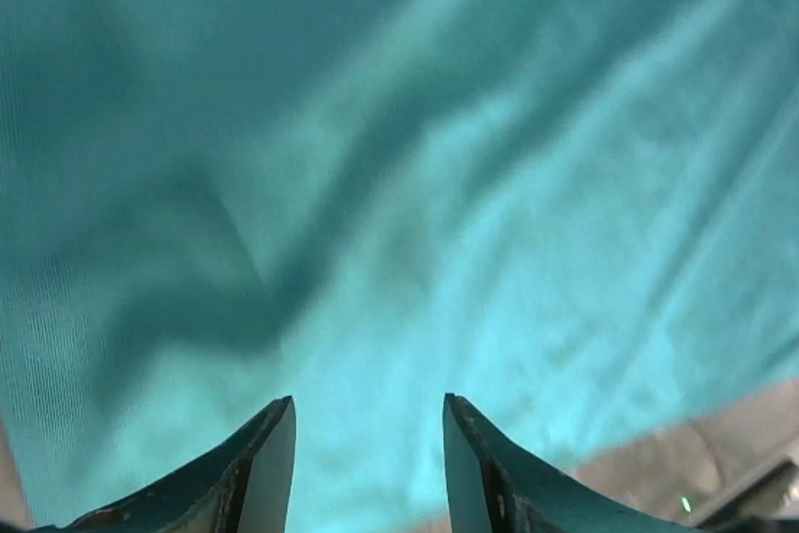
Query: How far in the gripper's pointing direction does the cloth at <541, 204> lie beyond the fingertips, in millimetres? No need to be exact. Answer in JSON.
Result: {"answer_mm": 81}
Query: Should the hand be moved left or right to match up with the cloth at <541, 204>? Answer in JSON.
Result: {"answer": "right"}
